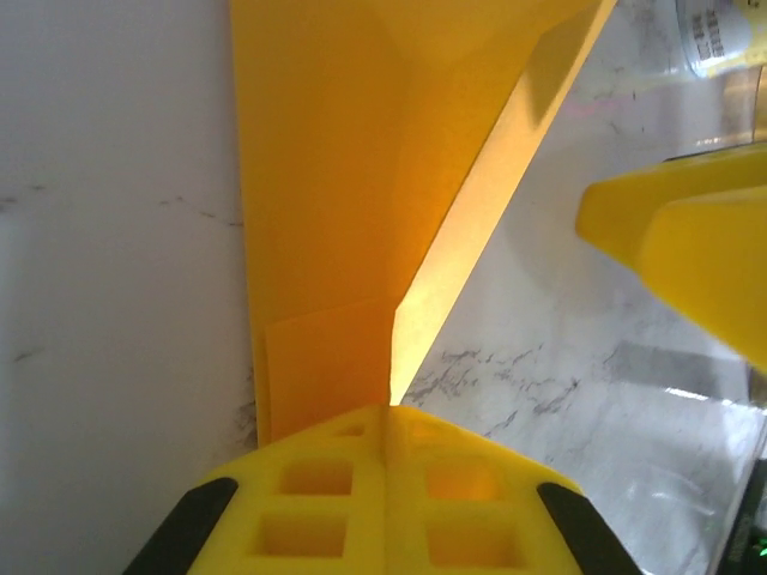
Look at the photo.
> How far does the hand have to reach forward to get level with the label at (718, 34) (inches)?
6.8 inches or so.
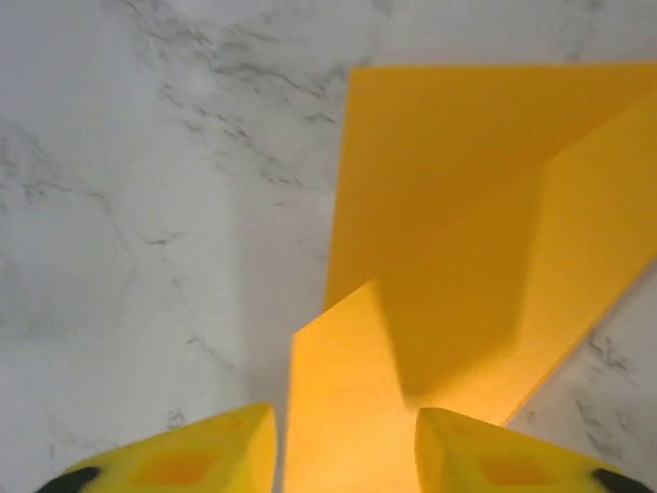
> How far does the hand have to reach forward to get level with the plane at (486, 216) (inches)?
0.6 inches or so.
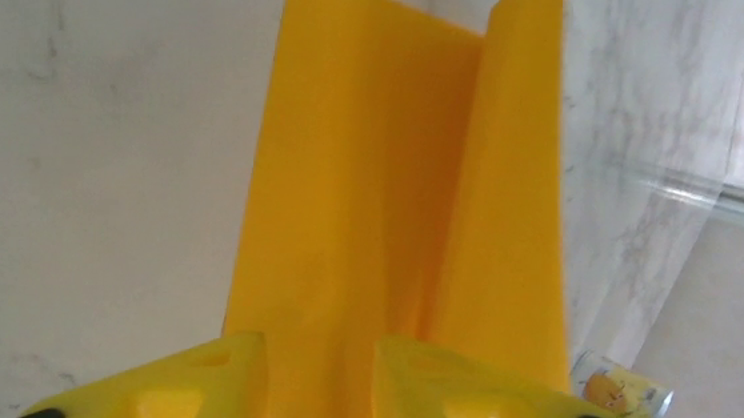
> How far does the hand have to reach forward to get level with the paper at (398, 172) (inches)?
2.8 inches or so.
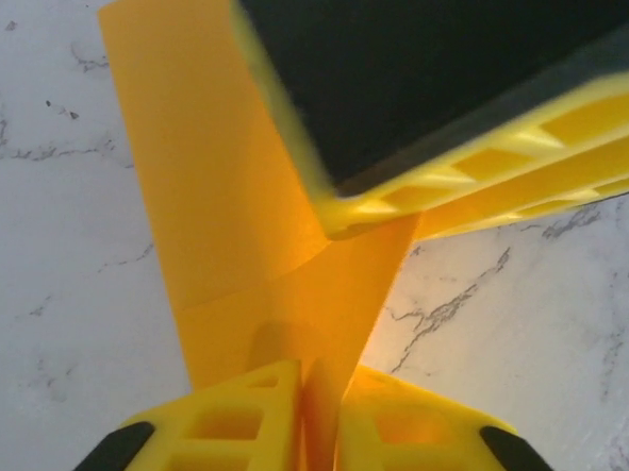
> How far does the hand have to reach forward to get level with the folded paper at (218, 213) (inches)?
1.4 inches or so.
